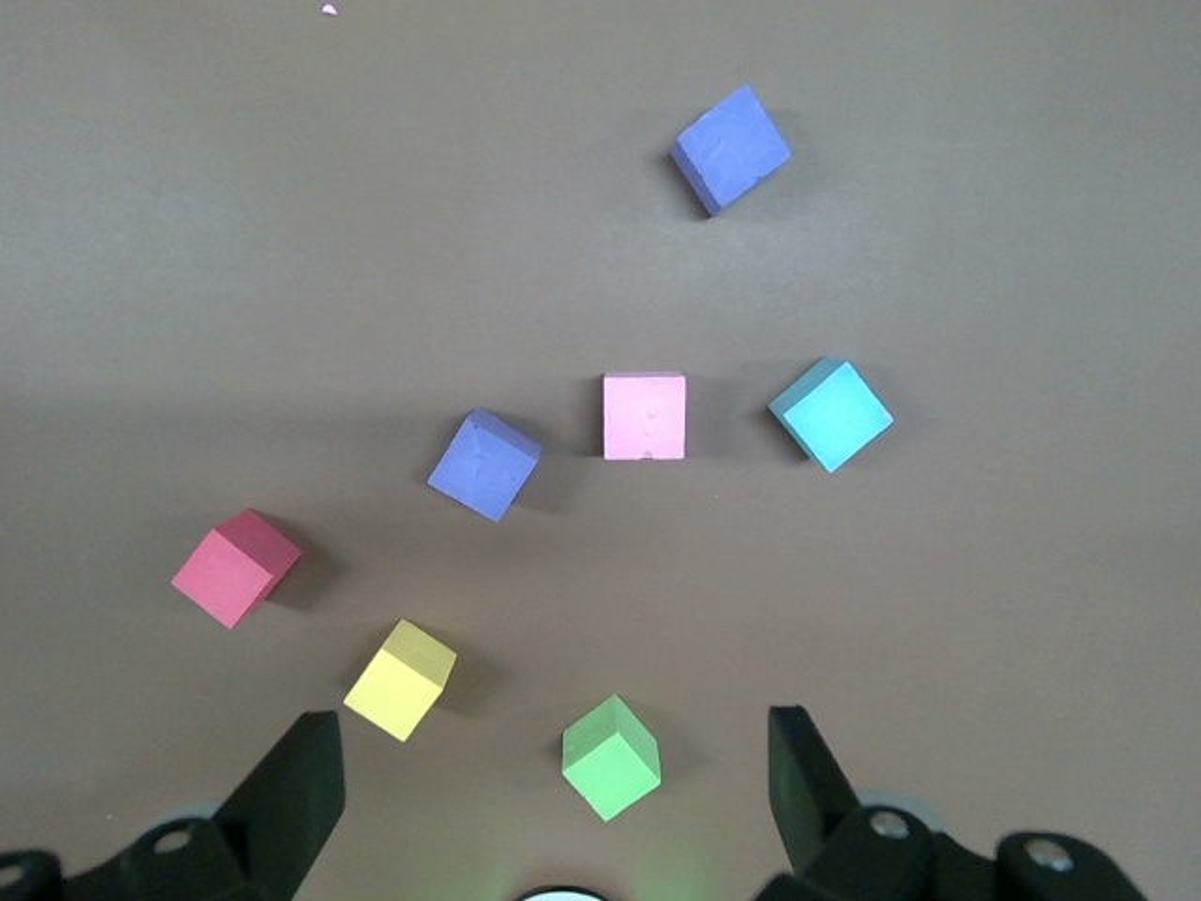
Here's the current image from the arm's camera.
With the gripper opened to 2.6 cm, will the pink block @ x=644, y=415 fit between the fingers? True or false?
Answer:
false
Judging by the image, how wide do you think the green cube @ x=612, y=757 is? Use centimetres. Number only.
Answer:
8.0
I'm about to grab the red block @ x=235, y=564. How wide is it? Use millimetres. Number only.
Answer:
82
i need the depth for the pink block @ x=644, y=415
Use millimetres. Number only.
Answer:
535
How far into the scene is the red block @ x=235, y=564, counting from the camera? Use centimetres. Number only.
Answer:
55.6
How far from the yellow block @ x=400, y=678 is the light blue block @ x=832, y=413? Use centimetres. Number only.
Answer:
39.1
